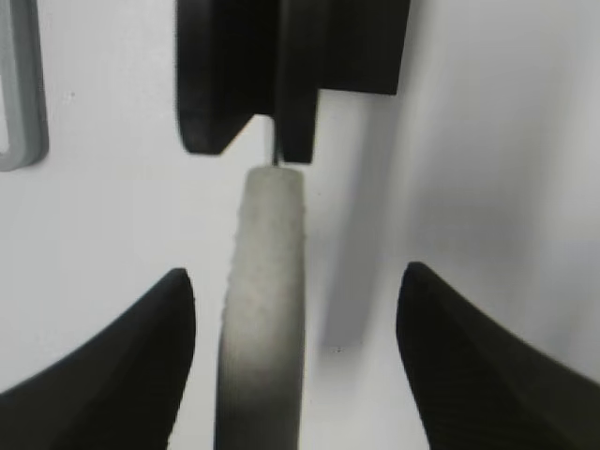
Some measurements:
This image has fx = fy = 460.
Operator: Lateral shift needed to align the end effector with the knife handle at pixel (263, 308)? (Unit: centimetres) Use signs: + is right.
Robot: -0.6
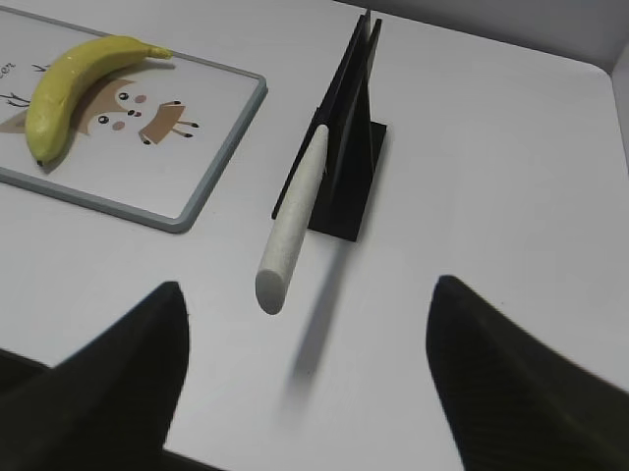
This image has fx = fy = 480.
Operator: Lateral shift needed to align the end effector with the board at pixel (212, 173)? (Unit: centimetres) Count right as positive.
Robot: -8.3
